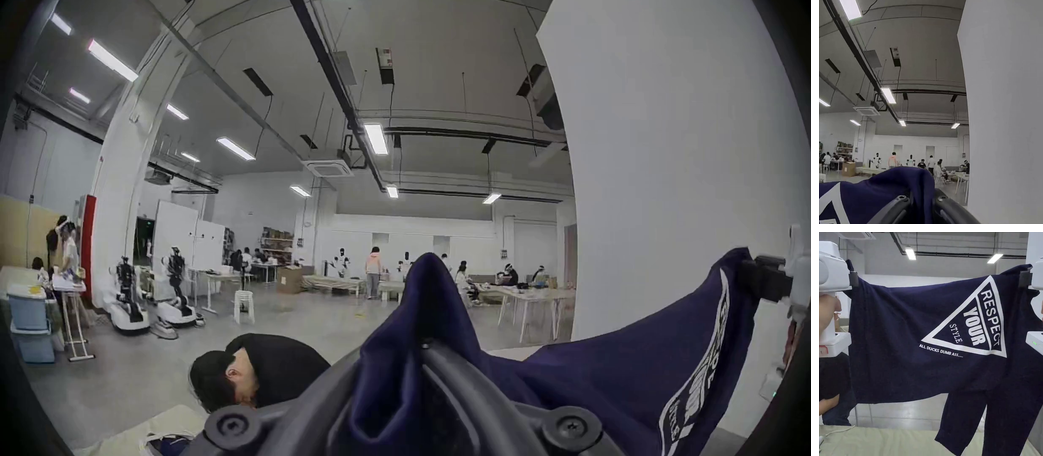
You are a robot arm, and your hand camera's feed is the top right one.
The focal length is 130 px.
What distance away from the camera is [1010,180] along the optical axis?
0.489 m

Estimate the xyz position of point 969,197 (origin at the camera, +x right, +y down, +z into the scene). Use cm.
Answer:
(37.0, 75.5, 94.2)

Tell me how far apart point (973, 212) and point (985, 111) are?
83.5 cm

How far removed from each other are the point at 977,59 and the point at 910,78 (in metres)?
5.857

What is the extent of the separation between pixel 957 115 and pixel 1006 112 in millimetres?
9256

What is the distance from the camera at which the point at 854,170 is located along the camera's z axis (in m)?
6.012

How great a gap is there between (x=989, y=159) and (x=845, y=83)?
26.278 ft

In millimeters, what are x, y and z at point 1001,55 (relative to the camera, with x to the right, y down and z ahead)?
(428, -358, 664)

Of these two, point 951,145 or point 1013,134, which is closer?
point 1013,134

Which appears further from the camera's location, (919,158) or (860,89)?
(919,158)

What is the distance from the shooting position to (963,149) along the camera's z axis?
8.456 meters

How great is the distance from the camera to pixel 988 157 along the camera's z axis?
2.504ft

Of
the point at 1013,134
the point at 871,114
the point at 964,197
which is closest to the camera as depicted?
the point at 1013,134

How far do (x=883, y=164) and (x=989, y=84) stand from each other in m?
8.379

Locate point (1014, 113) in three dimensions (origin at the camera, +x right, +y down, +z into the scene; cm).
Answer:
(41.7, -1.0, 55.3)

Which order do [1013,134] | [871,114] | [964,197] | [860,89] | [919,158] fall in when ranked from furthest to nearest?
[919,158] → [860,89] → [871,114] → [964,197] → [1013,134]

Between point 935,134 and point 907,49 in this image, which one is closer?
point 907,49

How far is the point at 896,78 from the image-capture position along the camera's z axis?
6.561 metres

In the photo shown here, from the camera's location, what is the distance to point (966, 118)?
31.882 ft

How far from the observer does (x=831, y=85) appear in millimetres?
4571

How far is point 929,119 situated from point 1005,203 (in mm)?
9020

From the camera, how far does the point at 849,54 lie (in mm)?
4482

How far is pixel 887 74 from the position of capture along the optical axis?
6.136m
